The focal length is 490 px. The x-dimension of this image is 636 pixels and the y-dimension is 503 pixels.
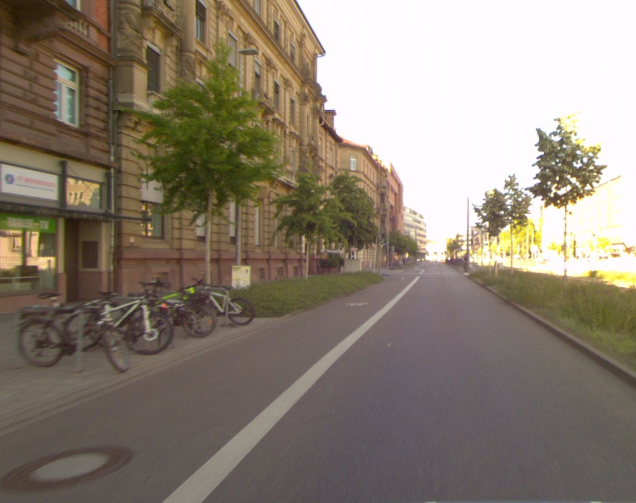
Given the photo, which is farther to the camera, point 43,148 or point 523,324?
point 43,148

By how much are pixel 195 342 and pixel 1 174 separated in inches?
293

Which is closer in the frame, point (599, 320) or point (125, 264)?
point (599, 320)

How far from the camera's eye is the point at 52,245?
15.5 m

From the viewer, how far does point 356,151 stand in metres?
64.0

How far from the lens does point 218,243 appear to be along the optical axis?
2487cm

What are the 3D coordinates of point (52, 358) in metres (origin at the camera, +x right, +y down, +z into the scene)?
(-3.34, 1.43, 7.47)

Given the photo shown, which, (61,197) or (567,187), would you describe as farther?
(61,197)

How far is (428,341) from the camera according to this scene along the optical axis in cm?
918

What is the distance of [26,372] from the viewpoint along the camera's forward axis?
24.4ft

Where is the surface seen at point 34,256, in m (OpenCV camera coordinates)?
(-7.42, 0.18, 15.71)

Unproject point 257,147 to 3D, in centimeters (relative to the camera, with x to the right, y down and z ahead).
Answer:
(-142, -287, 1434)

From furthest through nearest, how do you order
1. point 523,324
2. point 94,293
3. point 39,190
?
point 94,293
point 39,190
point 523,324

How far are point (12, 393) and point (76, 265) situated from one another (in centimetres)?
1113

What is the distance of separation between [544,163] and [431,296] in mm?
8691

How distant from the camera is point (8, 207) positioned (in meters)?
14.2

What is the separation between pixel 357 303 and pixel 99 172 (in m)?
9.28

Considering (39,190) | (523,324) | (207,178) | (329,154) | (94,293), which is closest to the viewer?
(523,324)

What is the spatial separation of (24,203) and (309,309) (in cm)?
771

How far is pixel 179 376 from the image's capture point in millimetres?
7700

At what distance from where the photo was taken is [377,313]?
14730mm

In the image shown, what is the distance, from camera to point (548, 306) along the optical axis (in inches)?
510

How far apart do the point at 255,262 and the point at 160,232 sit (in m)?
8.57
